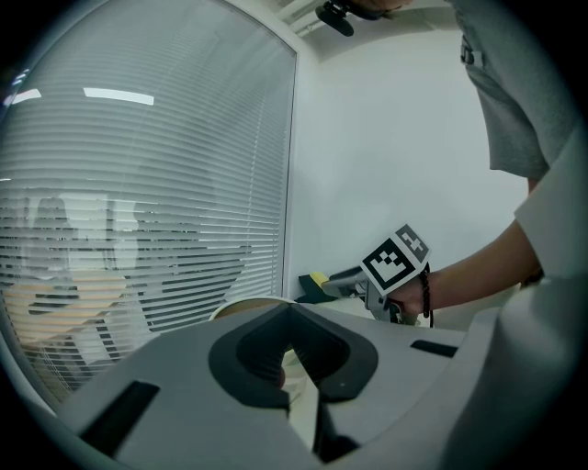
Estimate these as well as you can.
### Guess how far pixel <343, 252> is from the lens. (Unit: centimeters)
around 73.5 cm

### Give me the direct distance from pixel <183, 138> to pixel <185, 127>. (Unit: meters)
around 0.039 m

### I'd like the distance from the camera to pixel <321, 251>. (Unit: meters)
around 0.743 m

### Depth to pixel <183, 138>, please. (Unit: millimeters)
around 291 mm

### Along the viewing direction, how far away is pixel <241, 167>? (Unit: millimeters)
around 462 mm

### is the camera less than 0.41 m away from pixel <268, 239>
no

